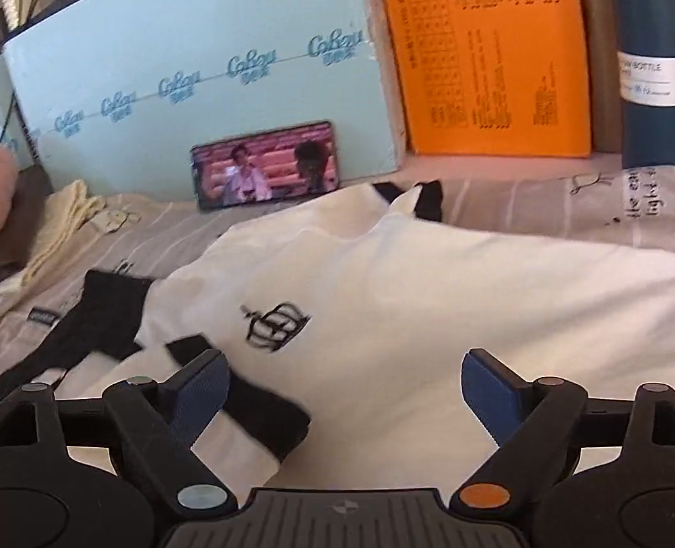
> How far away does pixel (354, 261) sit from the point where this was shot?
306 mm
> How far away does the striped bedsheet near (648, 207) sit from the point where this was shot?
305 mm
> How much more remote from the camera is pixel (315, 181) than pixel (410, 231)?
175 mm
> Depth of pixel (231, 443) from the viewer?
203 mm
> Of pixel (367, 541) and pixel (400, 327), which sits deeper in the scene?
pixel (400, 327)
> how far away is pixel (34, 79) from the camera in this shot
486 mm
